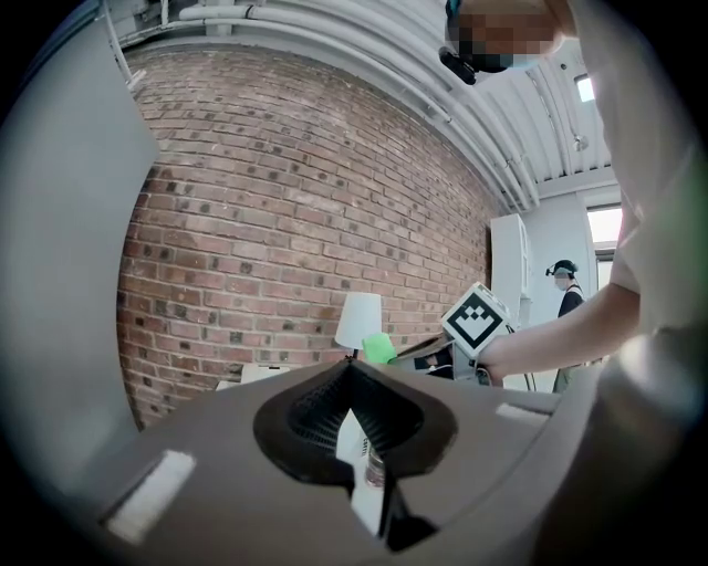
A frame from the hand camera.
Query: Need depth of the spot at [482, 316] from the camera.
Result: 16.9cm
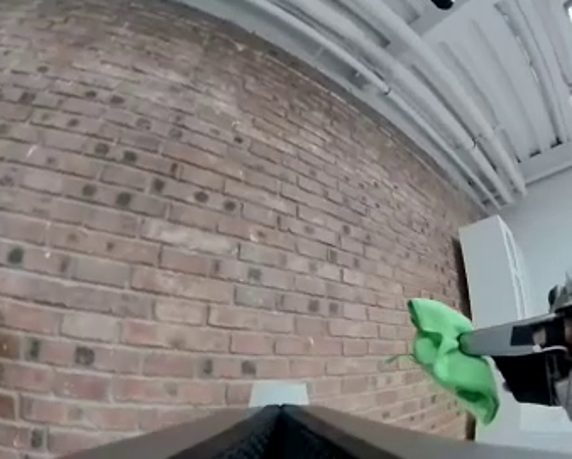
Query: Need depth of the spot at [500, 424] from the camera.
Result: 88.8cm
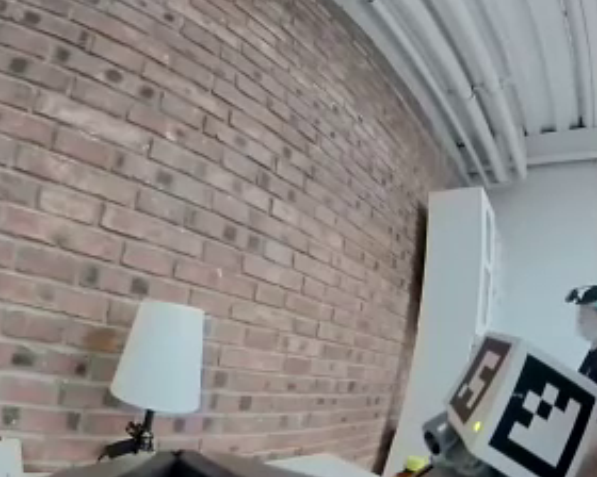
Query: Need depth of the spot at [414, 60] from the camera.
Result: 171.3cm
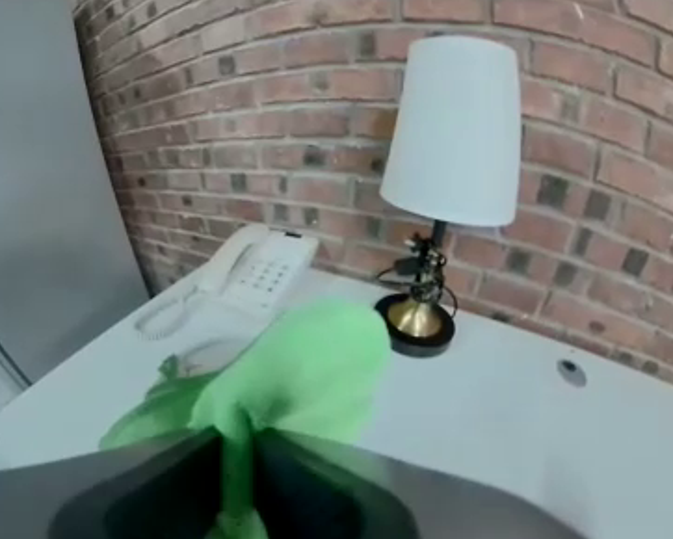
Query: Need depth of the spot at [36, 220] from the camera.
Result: 41.9cm
